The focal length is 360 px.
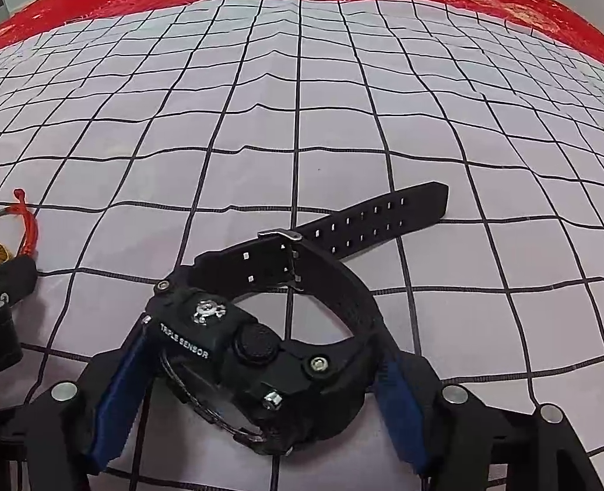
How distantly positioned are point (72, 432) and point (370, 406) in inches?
3.39

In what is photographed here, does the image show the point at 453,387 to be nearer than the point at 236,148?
Yes

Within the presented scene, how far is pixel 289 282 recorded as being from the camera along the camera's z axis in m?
0.132

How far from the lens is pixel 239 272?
0.404 ft

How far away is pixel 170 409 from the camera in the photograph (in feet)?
0.341

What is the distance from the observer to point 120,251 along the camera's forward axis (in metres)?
0.138

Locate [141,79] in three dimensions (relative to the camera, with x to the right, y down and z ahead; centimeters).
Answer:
(-12.1, -12.9, 23.6)

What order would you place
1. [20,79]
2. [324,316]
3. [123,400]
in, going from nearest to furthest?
[123,400]
[324,316]
[20,79]

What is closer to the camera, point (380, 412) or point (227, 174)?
point (380, 412)

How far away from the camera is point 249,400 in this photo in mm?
78

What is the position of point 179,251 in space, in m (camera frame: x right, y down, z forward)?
(-0.050, 0.003, 0.142)

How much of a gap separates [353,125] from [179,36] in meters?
0.219

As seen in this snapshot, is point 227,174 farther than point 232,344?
Yes

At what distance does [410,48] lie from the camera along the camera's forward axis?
0.916 feet

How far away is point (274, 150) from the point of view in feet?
0.593

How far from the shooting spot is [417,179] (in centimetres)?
17.0

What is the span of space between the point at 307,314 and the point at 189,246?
0.187 feet

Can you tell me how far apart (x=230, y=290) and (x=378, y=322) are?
53 millimetres

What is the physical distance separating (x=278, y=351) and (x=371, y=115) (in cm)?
16.4

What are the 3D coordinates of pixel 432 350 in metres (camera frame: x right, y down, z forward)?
(0.046, 0.037, 0.117)

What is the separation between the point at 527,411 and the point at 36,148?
0.298 m

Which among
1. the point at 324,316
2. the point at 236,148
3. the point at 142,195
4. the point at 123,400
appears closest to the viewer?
the point at 123,400

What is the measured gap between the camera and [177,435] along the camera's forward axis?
9.9 cm
